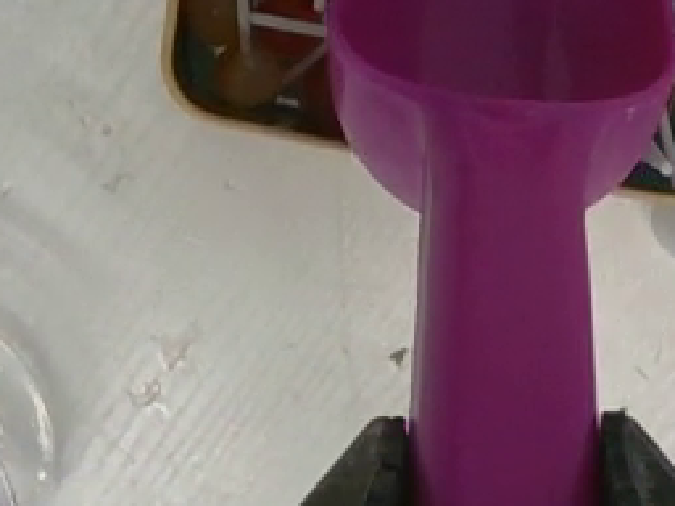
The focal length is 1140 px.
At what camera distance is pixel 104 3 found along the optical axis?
0.860 ft

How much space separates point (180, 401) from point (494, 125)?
0.153 m

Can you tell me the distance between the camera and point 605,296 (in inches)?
11.17

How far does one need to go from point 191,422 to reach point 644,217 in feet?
0.404

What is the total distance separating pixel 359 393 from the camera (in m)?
0.287

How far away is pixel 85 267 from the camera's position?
0.276 meters

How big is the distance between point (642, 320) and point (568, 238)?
0.152 meters

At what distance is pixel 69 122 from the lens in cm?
26.8

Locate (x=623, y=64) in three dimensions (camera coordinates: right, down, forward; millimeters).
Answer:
(46, -30, 177)

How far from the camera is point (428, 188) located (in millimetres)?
153

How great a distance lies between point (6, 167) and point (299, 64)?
72 mm

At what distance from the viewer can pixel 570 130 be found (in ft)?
0.504

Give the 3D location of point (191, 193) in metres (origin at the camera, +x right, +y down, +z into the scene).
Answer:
(-0.032, -0.013, 0.273)

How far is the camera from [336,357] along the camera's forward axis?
0.284 m

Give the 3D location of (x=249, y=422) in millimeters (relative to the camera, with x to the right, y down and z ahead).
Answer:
(-20, 42, 287)

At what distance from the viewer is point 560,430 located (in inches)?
4.89
